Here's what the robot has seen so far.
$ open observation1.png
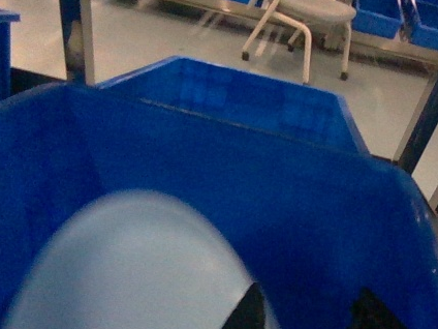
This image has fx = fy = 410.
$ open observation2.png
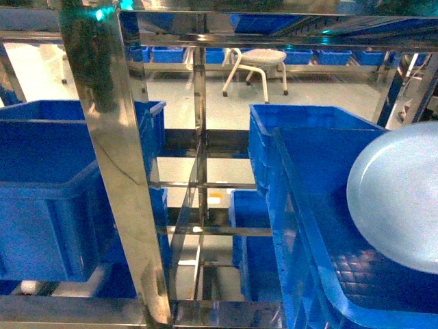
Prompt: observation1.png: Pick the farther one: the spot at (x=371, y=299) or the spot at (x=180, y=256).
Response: My answer is the spot at (x=180, y=256).

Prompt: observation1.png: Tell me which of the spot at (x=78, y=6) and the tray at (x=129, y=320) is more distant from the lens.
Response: The more distant is the spot at (x=78, y=6).

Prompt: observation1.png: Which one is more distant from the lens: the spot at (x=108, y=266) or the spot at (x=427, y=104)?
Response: the spot at (x=427, y=104)

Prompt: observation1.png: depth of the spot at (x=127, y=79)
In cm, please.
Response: That's 58.1 centimeters.

